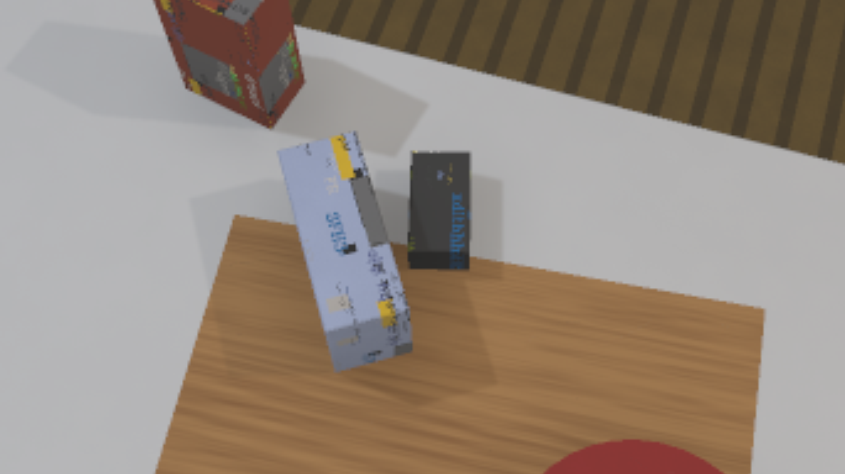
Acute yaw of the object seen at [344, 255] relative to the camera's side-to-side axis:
74°
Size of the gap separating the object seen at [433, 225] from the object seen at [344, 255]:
0.9 cm
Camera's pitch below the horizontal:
64°
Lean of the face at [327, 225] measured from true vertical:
90°
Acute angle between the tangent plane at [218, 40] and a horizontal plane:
90°
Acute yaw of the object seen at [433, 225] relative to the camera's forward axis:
4°
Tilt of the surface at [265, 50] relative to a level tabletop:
90°
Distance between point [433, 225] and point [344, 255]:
5.8 cm
